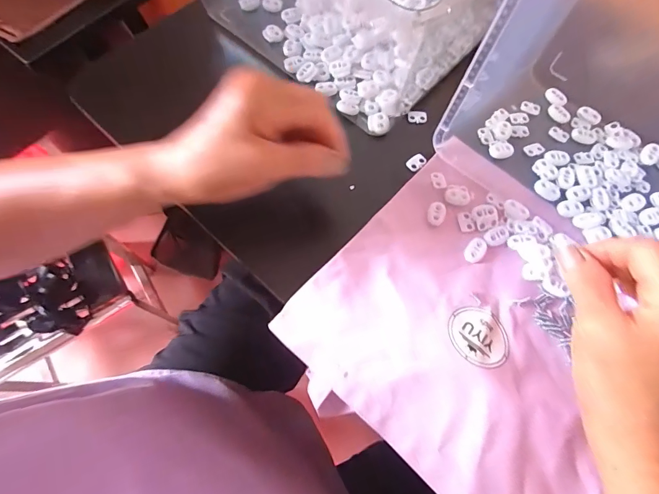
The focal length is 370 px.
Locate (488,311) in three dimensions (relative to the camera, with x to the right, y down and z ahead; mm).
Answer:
(125, 50, 291)

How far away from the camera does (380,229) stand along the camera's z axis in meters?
0.316

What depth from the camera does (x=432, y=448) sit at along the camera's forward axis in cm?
25.0

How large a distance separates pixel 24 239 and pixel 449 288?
0.316 m

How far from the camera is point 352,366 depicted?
0.883 ft

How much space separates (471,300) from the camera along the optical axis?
29.3cm

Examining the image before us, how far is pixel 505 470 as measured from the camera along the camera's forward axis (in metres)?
0.244

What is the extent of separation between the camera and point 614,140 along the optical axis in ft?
1.155

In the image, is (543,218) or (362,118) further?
(362,118)

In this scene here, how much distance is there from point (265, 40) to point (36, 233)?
0.283 metres

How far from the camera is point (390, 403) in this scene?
0.261m

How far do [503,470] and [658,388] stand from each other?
0.107 m

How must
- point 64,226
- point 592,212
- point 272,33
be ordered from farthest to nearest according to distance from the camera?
point 272,33, point 592,212, point 64,226

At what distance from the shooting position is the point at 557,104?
36.7cm

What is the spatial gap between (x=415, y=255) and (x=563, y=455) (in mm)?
169

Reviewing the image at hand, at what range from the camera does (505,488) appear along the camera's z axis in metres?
0.240

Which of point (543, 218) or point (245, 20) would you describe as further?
point (245, 20)

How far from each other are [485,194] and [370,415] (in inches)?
8.31

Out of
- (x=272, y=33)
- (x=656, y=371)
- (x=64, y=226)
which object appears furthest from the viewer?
(x=272, y=33)

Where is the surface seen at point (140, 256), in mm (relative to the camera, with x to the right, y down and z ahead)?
(-554, 28, 1089)

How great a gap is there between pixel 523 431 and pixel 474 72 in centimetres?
25.8

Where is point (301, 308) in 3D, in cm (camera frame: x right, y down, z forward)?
(-2.2, 4.8, 28.9)

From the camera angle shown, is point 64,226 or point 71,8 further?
point 71,8
